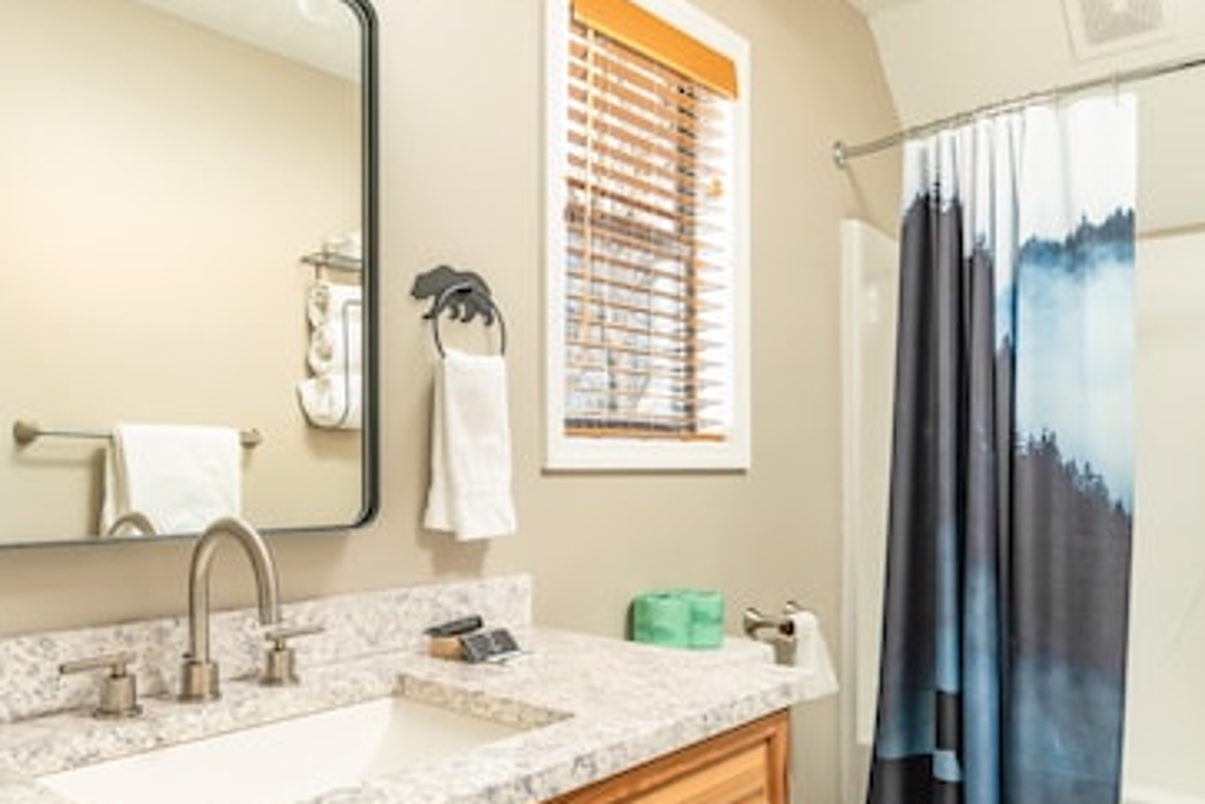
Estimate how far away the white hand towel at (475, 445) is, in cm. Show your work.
Edges: (469, 352), (469, 542)
Physical size ≈ 29.4 cm
Size in pixels = 542 - 352 = 190 px
Focal length ≈ 950 px
Distance = focal length * physical size / size in pixels = 950 * 29.4 / 190 = 147.0 cm
